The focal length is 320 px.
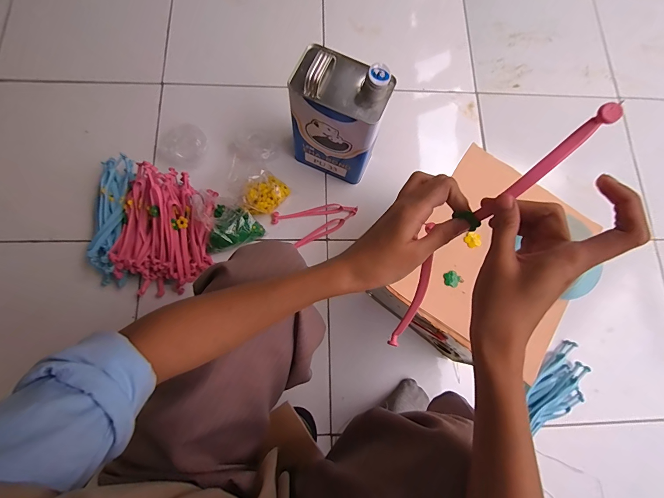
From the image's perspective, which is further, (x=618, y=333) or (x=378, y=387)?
(x=618, y=333)

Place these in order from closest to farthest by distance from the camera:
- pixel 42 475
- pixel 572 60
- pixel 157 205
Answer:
pixel 42 475, pixel 157 205, pixel 572 60

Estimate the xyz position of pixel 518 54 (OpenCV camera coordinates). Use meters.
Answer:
(0.493, -0.517, 0.851)

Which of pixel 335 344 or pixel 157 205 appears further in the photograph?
pixel 335 344

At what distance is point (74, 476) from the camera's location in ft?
0.65

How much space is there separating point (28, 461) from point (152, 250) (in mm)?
481

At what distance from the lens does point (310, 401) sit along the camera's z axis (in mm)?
640

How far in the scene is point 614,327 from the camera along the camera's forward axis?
72.0 centimetres

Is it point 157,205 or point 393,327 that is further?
point 393,327

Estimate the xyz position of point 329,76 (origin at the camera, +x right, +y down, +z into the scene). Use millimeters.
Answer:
(-4, -303, 563)

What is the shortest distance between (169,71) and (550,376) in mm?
1095

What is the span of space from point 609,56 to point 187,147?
1.14 metres

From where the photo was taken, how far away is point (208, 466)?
37.3 centimetres

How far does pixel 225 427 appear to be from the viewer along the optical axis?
0.36 metres

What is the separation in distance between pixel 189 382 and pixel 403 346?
0.46m

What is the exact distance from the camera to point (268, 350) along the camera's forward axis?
340 mm

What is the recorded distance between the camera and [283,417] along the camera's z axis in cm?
51.2

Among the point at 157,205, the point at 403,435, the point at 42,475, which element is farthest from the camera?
the point at 157,205

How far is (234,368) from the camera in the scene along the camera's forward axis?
0.33m

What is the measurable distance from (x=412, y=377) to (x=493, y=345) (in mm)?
478

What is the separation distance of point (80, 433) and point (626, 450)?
0.97 metres

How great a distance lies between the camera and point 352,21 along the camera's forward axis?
0.82m

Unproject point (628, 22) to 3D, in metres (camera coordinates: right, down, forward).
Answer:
(0.832, -0.638, 0.900)
